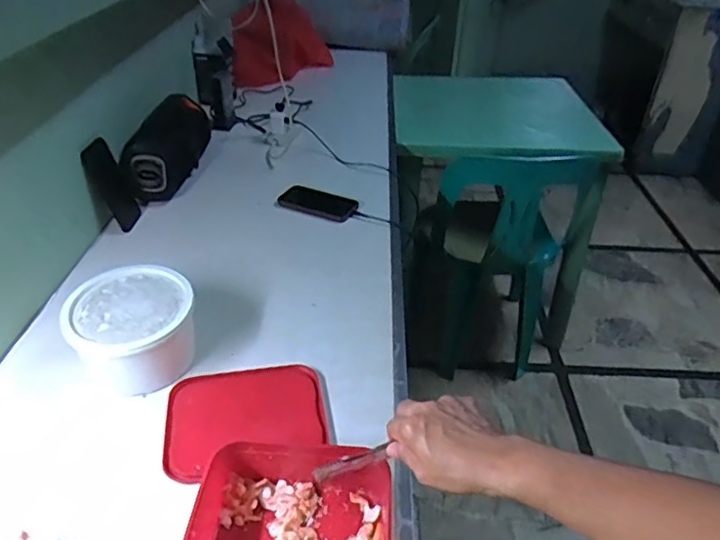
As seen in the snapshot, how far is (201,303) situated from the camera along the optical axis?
890 mm

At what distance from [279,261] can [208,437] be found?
1.273 feet

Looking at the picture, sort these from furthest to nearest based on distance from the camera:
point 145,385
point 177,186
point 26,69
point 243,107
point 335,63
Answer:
point 335,63, point 243,107, point 177,186, point 26,69, point 145,385

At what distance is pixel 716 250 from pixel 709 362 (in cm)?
69.5

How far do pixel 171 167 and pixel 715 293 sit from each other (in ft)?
6.112

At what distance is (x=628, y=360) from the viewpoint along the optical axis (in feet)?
5.930

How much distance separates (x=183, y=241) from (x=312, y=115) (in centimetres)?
73.1

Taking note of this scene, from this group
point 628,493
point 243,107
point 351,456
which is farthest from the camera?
point 243,107

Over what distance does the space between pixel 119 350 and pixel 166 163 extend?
0.561 meters

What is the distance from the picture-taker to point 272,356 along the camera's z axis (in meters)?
0.837

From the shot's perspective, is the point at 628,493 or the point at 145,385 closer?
the point at 628,493

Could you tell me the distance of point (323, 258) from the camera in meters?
1.030

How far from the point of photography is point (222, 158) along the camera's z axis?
4.412ft

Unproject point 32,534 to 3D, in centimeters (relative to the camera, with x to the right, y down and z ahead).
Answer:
(-33.1, 26.8, 57.6)

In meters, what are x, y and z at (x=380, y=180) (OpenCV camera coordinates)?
(0.047, -0.199, 1.274)

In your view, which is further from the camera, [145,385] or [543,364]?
[543,364]

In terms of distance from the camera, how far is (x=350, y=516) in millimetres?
630

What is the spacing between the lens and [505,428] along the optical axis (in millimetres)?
1595

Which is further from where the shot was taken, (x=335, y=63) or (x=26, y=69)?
(x=335, y=63)

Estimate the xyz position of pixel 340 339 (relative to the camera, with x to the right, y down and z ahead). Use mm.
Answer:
(-29, 106, 867)

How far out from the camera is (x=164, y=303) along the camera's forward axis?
77.1 centimetres

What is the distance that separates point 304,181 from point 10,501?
851 mm

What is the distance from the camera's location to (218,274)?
98.0 cm
